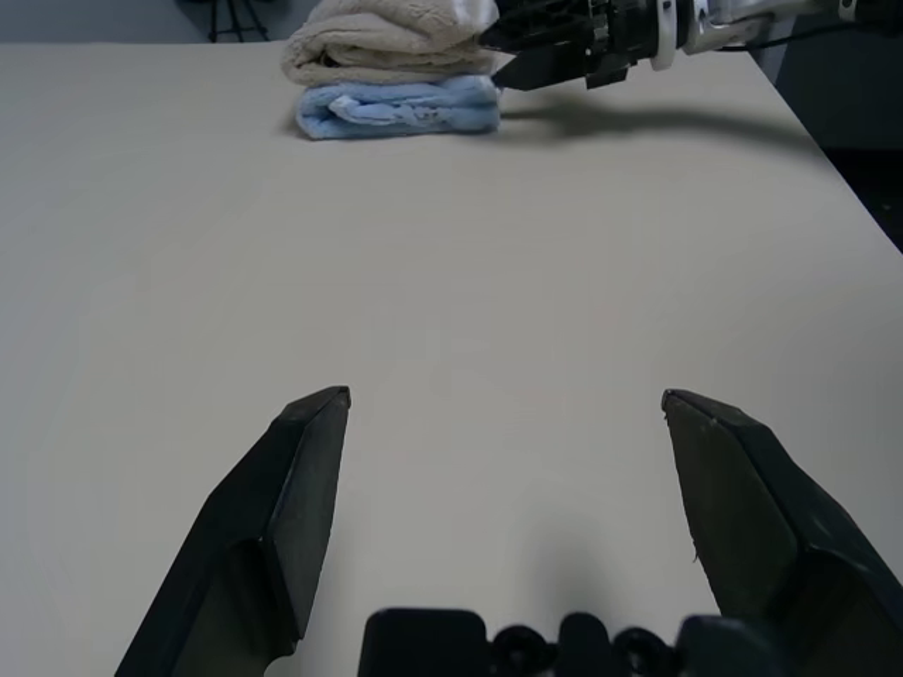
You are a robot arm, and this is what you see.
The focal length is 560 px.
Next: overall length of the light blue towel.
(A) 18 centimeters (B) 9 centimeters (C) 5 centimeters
(A) 18 centimeters
